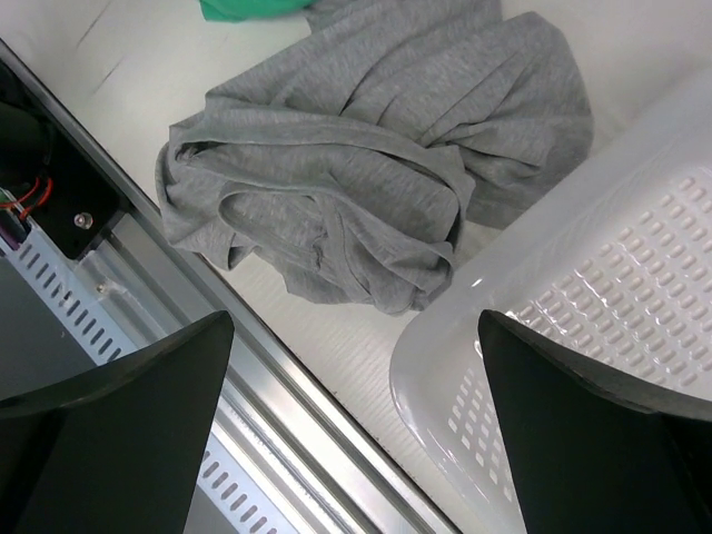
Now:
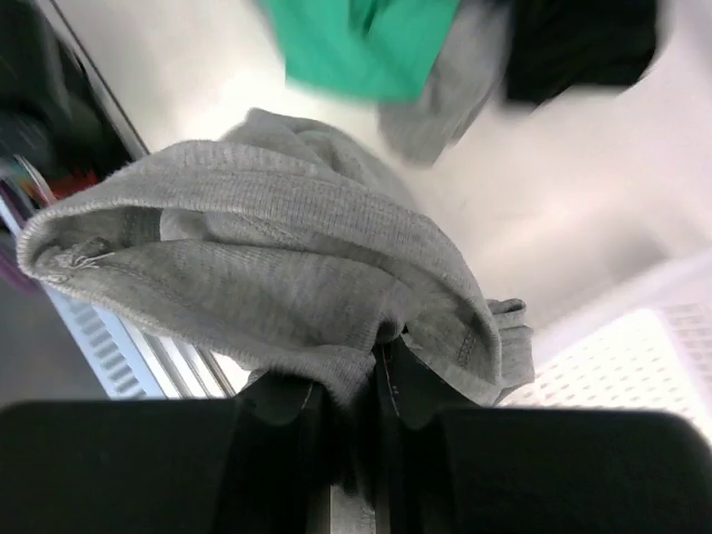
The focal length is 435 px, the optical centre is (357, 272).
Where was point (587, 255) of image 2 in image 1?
[629, 100]
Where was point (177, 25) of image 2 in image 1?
out of view
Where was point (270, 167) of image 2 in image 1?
moved
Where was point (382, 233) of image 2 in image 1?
moved
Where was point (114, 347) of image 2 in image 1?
[105, 333]
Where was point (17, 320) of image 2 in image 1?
[17, 324]
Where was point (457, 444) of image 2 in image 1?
on the gripper
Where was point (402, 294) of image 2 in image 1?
moved
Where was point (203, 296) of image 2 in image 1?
moved
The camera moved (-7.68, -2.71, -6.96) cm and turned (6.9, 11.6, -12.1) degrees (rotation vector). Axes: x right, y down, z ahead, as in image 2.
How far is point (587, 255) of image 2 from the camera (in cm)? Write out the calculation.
In image 1: (629, 100)
Lens distortion: small
Without the rotation = (629, 100) rotated by (-6.9, -11.6, 12.1) degrees = (534, 215)
Parallax in x = 534 - 587 = -53 px
Pixels from centre = 534 - 357 = 177 px
Depth = (focal length * move right - pixels from centre * move ahead) / parallax = (435 * (-7.68) - 177 * (-6.96)) / (-53) = (-3340.8 - (-1231.92)) / (-53) = -2108.88 / (-53) = 39.8 cm
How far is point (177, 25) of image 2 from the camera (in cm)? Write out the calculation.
In image 1: out of view, so can't triangulate
Depth ≈ 41.3 cm
